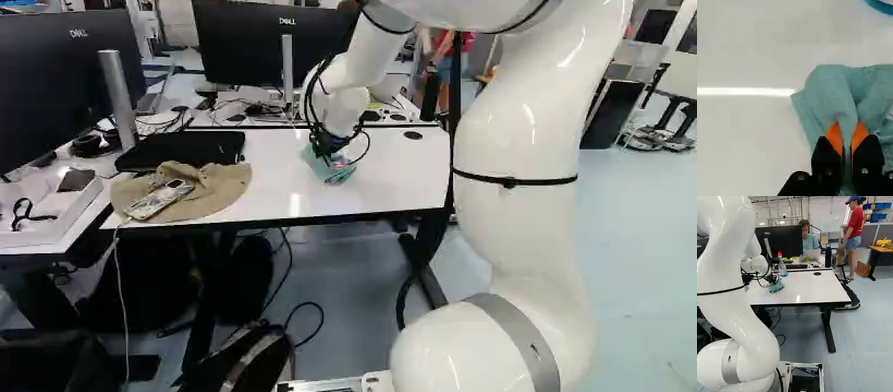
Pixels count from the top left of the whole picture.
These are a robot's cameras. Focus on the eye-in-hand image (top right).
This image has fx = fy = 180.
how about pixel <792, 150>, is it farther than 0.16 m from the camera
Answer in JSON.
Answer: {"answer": true}
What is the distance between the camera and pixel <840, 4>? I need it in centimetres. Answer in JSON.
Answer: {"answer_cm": 28}
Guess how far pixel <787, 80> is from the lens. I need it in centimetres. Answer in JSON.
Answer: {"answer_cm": 27}
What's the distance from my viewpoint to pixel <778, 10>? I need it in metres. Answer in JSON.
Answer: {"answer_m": 0.32}
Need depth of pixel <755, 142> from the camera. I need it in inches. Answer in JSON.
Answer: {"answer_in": 10}
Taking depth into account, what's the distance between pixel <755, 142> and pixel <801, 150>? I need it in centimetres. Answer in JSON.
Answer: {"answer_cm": 6}
